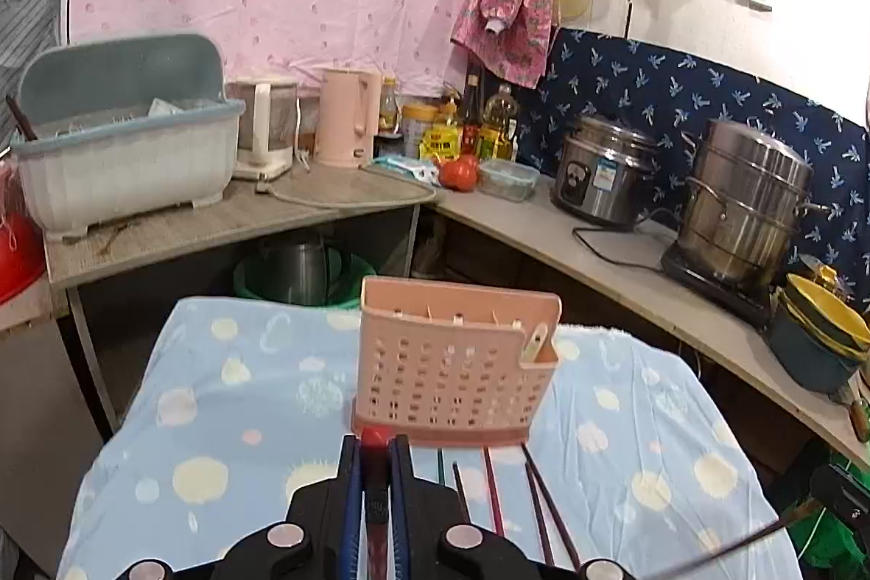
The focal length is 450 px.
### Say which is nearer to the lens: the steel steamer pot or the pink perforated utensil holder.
the pink perforated utensil holder

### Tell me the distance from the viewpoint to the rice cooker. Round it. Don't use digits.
ninety-six centimetres

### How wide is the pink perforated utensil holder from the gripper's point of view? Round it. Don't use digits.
eighteen centimetres

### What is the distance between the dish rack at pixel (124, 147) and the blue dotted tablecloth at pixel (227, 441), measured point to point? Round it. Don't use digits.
forty-nine centimetres

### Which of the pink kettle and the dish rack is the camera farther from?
the pink kettle

